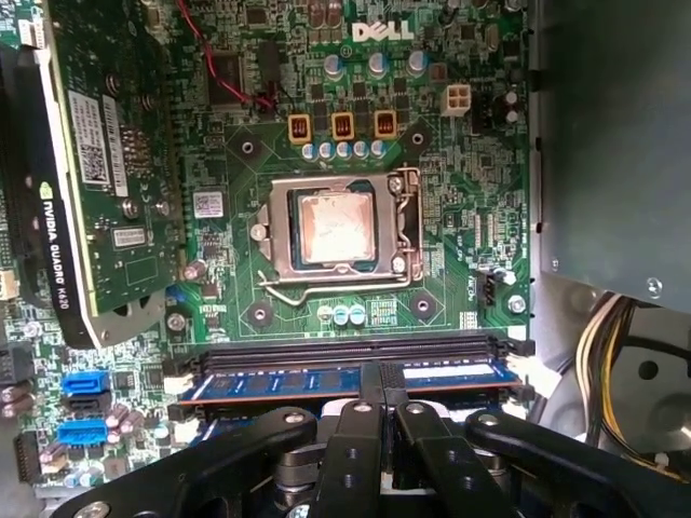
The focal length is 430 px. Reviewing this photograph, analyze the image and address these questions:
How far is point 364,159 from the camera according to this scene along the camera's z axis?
0.187 metres

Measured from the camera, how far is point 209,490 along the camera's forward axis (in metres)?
0.089

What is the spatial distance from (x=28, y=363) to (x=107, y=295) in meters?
0.106

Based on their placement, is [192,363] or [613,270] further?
[192,363]

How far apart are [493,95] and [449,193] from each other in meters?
0.047

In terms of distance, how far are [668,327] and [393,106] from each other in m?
0.173

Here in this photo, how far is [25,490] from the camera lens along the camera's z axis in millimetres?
205

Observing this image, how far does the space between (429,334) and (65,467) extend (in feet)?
0.615

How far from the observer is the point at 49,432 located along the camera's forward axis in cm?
20.3

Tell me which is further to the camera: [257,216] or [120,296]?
[257,216]

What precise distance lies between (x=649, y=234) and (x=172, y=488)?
147mm

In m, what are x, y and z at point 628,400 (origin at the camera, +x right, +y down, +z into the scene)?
(0.143, 0.070, 0.214)

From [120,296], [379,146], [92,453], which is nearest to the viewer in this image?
[120,296]

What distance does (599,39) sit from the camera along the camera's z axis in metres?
0.150

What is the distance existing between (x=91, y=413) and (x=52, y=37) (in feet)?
0.533

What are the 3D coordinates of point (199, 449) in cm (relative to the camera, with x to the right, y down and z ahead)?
(-3.3, 4.2, 9.6)

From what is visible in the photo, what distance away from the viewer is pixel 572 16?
16.6 centimetres

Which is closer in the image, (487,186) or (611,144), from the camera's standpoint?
(611,144)

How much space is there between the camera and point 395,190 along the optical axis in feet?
0.623

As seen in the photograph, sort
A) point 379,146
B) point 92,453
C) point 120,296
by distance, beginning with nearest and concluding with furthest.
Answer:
point 120,296
point 379,146
point 92,453

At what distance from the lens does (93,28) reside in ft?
0.432

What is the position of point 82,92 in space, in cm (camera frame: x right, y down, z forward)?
(-7.8, -5.1, 12.5)

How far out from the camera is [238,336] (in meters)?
0.198
